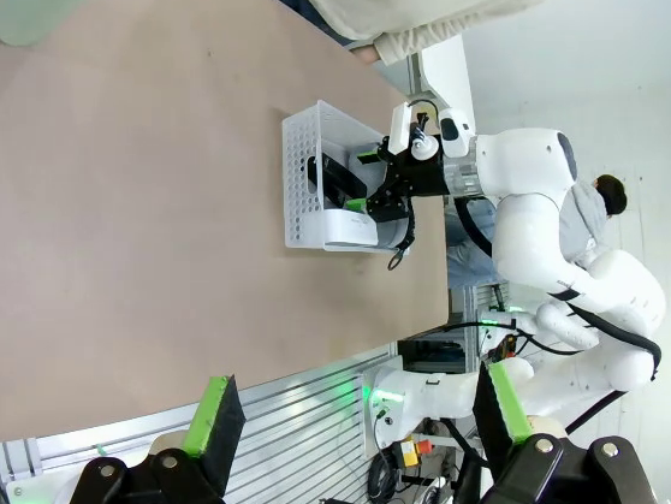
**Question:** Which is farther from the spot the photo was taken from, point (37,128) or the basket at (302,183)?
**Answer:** the basket at (302,183)

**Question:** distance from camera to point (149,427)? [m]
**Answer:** about 0.546 m

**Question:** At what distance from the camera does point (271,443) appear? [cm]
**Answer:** about 76.7 cm

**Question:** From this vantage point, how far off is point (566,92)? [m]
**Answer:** about 3.087 m

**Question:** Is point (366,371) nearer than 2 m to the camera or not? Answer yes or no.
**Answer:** yes

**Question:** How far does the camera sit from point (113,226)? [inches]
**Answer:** about 15.7 in

